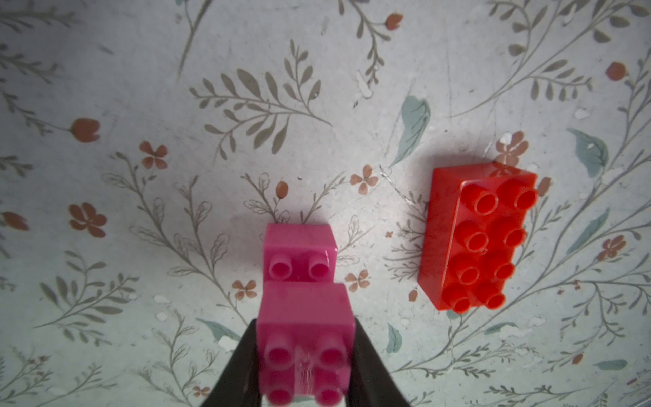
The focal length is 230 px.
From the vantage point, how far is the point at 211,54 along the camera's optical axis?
0.084 meters

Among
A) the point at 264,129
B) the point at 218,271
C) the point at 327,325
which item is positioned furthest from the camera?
the point at 218,271

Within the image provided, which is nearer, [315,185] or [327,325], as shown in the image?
[327,325]

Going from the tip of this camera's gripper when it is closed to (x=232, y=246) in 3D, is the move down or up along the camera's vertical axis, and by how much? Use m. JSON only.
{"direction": "up", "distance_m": 0.030}

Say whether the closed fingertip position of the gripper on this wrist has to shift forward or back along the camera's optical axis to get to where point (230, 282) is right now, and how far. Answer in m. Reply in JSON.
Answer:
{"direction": "forward", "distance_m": 0.024}

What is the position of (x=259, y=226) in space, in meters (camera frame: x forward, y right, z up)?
(0.109, -0.024, -0.011)

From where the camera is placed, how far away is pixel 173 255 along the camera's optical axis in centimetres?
11.1

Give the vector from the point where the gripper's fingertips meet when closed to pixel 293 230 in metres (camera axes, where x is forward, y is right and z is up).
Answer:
(0.008, -0.008, 0.038)

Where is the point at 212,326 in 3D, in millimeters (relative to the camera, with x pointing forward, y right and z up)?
(129, -55, -66)

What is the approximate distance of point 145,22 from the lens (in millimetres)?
79

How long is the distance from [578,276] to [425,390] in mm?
119

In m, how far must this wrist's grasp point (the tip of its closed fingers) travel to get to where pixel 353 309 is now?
0.044

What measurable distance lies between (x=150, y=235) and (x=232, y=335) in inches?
2.73

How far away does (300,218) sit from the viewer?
109 mm

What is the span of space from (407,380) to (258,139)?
18.0 cm

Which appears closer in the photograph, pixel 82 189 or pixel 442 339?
pixel 82 189

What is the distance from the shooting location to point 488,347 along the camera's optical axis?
0.503ft

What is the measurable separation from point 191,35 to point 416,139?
0.096 meters

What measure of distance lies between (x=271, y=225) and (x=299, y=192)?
0.020 m

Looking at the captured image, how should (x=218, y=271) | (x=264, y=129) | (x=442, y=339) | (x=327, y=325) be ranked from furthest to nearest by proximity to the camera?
1. (x=442, y=339)
2. (x=218, y=271)
3. (x=264, y=129)
4. (x=327, y=325)

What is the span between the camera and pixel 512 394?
175 mm

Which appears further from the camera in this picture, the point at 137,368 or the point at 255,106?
the point at 137,368

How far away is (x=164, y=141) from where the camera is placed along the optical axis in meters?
0.093

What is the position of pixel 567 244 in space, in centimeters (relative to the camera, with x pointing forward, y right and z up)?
(12.6, 14.3, -2.2)

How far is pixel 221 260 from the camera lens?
0.114 meters

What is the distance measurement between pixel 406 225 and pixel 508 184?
43 mm

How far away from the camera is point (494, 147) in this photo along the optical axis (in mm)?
103
